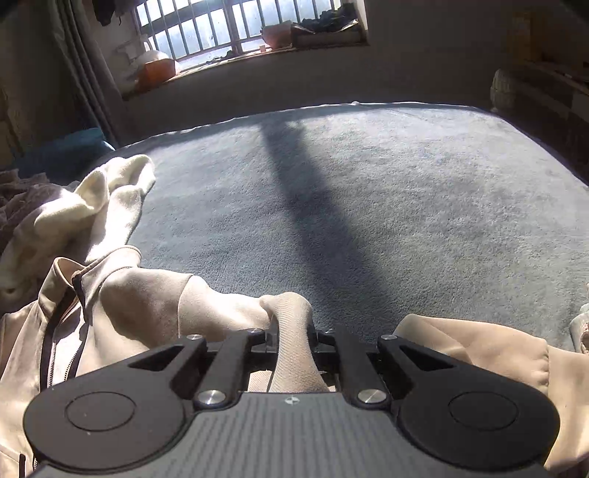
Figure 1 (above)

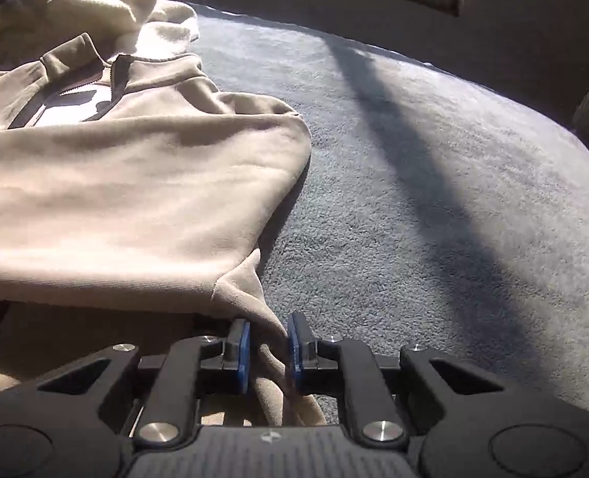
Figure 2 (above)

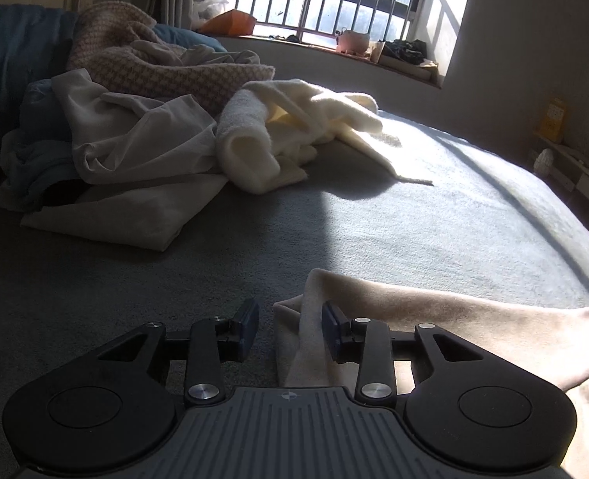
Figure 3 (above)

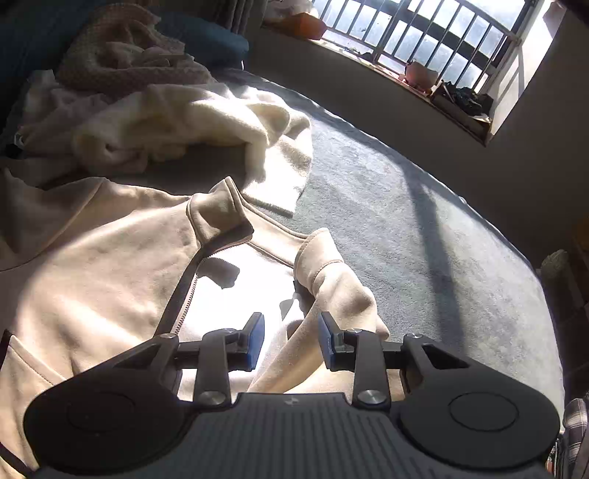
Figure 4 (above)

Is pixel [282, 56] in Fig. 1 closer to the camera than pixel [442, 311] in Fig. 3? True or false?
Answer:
False.
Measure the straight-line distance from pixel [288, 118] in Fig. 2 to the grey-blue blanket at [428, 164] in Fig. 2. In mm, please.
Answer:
About 153 mm.
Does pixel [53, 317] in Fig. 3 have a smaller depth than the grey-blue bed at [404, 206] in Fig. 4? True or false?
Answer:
True.
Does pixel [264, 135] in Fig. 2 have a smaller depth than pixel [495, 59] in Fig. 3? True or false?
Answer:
True.
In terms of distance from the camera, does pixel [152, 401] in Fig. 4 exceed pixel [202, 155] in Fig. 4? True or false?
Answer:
False.
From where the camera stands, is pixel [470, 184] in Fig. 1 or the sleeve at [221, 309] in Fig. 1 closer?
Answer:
The sleeve at [221, 309] in Fig. 1.
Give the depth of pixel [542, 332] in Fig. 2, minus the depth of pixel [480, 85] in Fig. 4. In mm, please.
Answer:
-1149 mm.
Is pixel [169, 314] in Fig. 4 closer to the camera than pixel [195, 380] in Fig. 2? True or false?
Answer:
False.
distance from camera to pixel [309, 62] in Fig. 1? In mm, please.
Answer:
About 1084 mm.
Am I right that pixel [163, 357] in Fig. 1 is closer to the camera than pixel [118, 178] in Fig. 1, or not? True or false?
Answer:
True.
